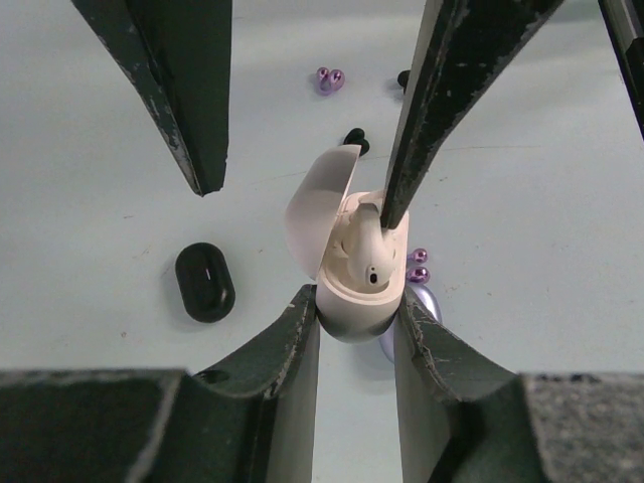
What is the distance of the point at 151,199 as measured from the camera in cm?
40.7

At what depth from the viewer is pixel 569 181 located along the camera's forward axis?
356 mm

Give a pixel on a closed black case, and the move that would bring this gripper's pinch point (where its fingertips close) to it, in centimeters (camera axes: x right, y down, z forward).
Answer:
(204, 282), offset (-10.4, 1.2, 19.8)

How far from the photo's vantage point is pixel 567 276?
1.075ft

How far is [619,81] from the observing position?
1.265 ft

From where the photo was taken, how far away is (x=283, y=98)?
42.9 cm

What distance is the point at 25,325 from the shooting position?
380 mm

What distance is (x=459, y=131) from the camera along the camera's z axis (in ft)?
1.27

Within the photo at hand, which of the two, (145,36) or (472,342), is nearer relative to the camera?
(145,36)

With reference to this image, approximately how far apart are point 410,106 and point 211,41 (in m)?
0.05

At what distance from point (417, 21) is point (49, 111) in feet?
1.26

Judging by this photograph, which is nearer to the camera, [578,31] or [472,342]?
[472,342]

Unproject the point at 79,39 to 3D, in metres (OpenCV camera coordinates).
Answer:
(-0.260, -0.218, 0.494)

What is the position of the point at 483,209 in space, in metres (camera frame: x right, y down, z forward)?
(0.138, -0.027, 0.358)

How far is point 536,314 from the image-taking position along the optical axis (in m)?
0.32

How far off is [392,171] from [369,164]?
28.9cm

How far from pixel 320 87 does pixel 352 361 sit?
0.26 metres

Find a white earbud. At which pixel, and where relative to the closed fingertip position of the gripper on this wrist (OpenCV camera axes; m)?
[371,258], offset (0.000, -0.015, -0.032)

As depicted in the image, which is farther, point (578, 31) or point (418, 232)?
point (578, 31)

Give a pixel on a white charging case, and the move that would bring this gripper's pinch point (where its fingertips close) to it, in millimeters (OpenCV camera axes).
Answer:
(351, 314), offset (-6, 0, -33)
